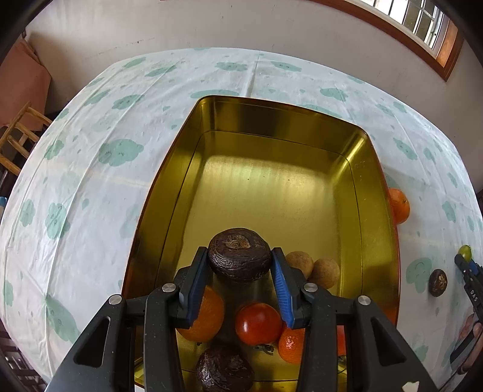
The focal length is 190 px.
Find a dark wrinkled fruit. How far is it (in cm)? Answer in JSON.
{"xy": [239, 254], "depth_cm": 10.9}
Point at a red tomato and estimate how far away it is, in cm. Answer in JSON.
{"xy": [258, 323], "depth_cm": 9.6}
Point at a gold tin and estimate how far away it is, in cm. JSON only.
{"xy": [280, 120], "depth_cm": 17.1}
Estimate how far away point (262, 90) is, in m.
0.252
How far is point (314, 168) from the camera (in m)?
0.184
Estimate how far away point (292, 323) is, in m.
0.062
